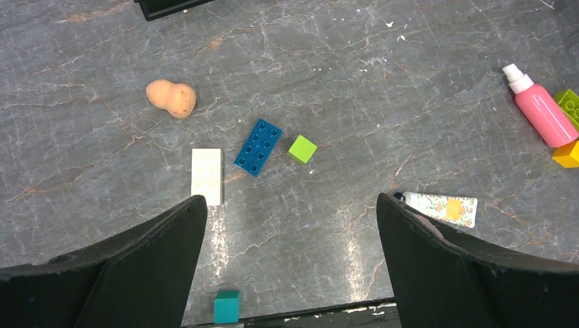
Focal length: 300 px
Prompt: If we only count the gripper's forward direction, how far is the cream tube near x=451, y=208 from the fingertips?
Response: 4.2 inches

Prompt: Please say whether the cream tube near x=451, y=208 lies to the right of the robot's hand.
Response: yes

